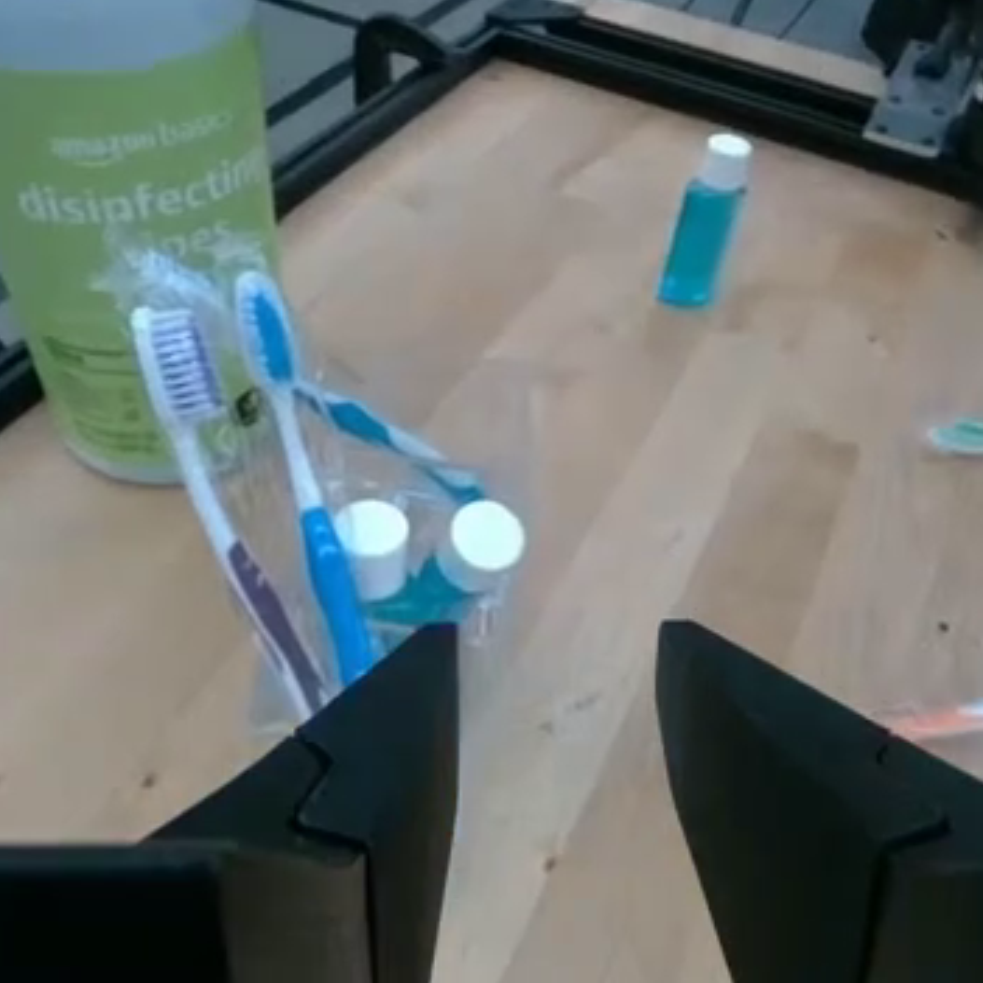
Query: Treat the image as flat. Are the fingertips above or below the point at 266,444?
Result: below
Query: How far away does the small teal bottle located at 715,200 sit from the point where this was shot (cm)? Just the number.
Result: 46.0
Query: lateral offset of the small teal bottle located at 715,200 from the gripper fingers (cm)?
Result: right 11.3
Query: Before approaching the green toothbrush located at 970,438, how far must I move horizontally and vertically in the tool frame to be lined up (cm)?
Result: right 23.5; down 7.0
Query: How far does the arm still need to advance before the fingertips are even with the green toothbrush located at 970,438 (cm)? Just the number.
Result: 33.0
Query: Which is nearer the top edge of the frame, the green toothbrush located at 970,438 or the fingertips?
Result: the green toothbrush located at 970,438
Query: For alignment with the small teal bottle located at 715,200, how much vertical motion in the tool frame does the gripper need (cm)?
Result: up 3.9
